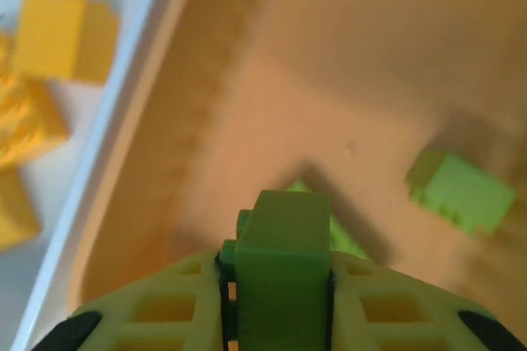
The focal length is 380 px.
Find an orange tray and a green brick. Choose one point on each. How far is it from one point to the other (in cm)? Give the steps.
Orange tray: at (395, 41), depth ≈ 17.9 cm
Green brick: at (282, 258), depth ≈ 7.2 cm
Difference across the image ≈ 8.8 cm
Depth difference = 17.9 - 7.2 = 10.7 cm
Distance = √(difference across the image² + depth difference²) = √(8.8² + 10.7²) = 13.9 cm
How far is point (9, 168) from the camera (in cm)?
20.1
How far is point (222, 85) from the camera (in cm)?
18.5
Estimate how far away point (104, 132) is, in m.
0.133
